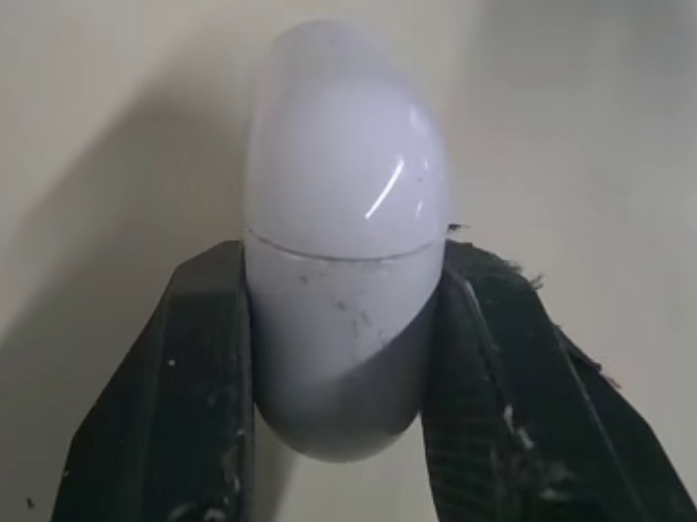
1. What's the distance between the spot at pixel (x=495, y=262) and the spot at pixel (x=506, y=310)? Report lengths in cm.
0.9 centimetres.
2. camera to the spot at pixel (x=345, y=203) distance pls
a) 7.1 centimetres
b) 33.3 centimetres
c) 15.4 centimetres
a
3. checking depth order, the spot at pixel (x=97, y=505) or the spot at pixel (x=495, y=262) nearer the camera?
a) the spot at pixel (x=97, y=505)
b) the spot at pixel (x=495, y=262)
a
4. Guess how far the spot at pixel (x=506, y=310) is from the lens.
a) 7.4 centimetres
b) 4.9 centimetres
a
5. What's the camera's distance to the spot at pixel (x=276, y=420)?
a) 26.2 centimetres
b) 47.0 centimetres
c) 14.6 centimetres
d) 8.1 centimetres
d
